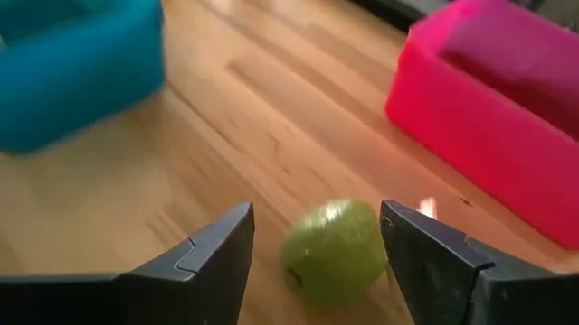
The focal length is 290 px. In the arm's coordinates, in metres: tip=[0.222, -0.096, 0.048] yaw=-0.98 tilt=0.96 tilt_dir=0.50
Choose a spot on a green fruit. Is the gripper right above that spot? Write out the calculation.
Green fruit: at (333, 250)
Spot straight below the gripper: (309, 240)
Error right in the image: about 0.010 m
Error up in the image: about -0.004 m
Image right, in the arm's axes = (cos(yaw), sin(yaw)) = (cos(-0.98), sin(-0.98)) = (0.557, -0.830)
Image up, in the arm's axes = (-sin(yaw), cos(yaw)) = (0.830, 0.557)
Move = error right * image right + error up * image up = 0.010 * (0.557, -0.830) + (-0.004) * (0.830, 0.557) = (0.002, -0.011) m
Target = tip + move = (0.222, -0.096) + (0.002, -0.011) = (0.224, -0.107) m
Length of the move = sqrt(0.002^2 + (-0.011)^2) = 0.011 m
Lined up (within 0.02 m)? 0.011 < 0.02, so yes
